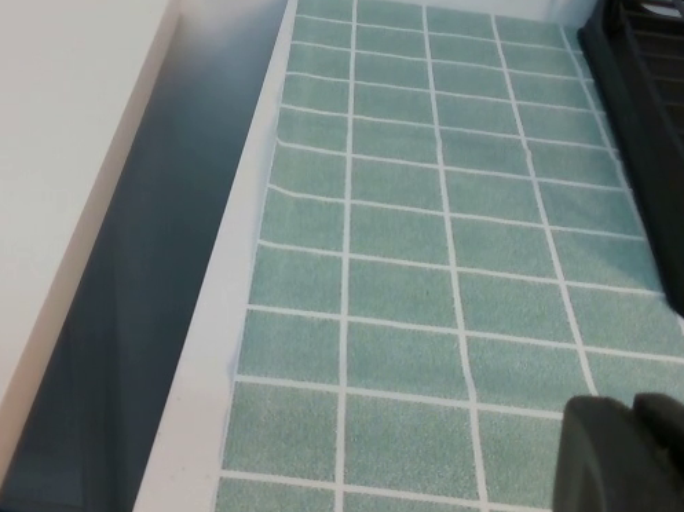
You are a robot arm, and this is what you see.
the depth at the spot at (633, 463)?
About 9.5 cm.
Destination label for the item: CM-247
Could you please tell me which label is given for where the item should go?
CM-247
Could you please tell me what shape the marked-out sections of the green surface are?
Roughly rectangular.
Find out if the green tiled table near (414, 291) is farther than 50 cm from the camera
No.
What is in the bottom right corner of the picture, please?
It appears to be the dark fingers of the gripper.
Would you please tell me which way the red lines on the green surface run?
The lines are white, not red, and they cross in a grid.
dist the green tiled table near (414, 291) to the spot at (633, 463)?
About 27.6 cm.
